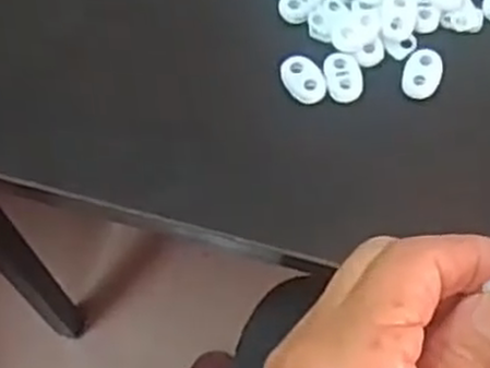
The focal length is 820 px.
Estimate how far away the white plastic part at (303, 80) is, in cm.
33.8
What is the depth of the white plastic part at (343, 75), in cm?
34.0
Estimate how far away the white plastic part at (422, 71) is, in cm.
34.0
